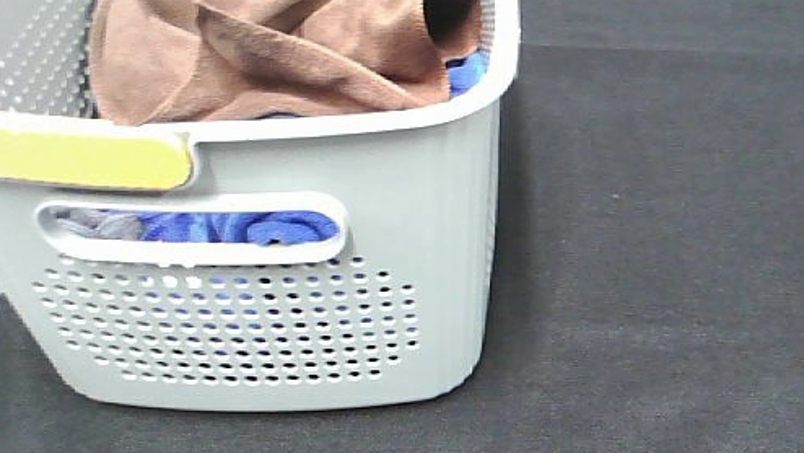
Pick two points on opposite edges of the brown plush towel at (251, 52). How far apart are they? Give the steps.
Physical size ≈ 23.6 cm
Endpoints: (88, 52), (472, 52)
Apparent size = 472 − 88 = 384 px
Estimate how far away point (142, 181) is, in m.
0.292
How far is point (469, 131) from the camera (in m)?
0.312
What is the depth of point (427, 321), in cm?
38.8
